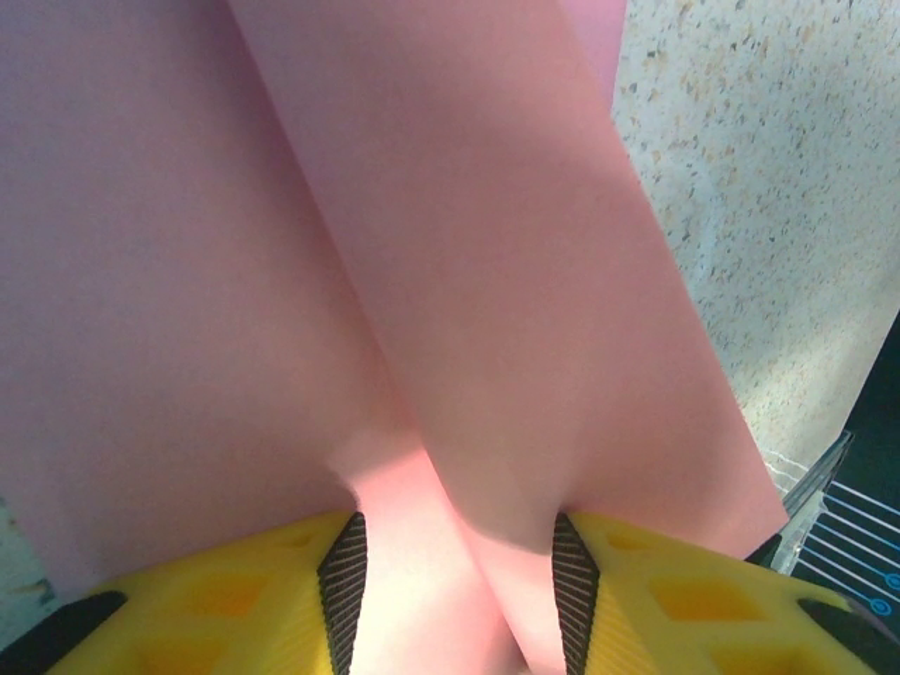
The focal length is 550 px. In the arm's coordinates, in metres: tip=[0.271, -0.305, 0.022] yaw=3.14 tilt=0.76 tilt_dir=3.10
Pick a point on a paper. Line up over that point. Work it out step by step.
Paper: at (466, 283)
Going straight down, the gripper lands at: (412, 499)
Offset right in the image ≈ 0.006 m
Offset up in the image ≈ 0.044 m
Image right, in the arm's axes = (cos(yaw), sin(yaw)) = (cos(3.14), sin(3.14)) = (-1.000, 0.002)
Image up, in the arm's axes = (-sin(yaw), cos(yaw)) = (-0.002, -1.000)
Move = offset right × image right + offset up × image up = 0.006 × (-1.000, 0.002) + 0.044 × (-0.002, -1.000) = (-0.006, -0.044) m
Goal = tip + move = (0.271, -0.305) + (-0.006, -0.044) = (0.265, -0.349) m
Length of the move = √((-0.006)² + (-0.044)²) = 0.044 m
Already lined up (within 0.02 m)? 0.044 ≥ 0.02, so no
